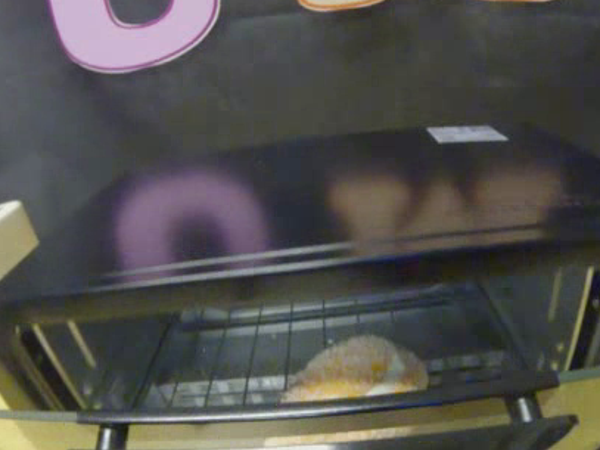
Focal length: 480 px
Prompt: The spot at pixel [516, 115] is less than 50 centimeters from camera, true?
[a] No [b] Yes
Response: a

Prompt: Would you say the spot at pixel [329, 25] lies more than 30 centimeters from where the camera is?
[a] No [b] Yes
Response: b

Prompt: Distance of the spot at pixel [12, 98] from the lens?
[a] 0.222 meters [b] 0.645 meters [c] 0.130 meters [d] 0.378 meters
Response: b

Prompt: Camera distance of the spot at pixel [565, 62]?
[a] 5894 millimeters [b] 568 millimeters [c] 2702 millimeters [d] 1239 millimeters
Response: b

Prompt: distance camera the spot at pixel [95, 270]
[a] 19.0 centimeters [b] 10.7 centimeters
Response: a

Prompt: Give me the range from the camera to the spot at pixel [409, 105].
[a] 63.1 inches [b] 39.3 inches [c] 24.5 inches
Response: c

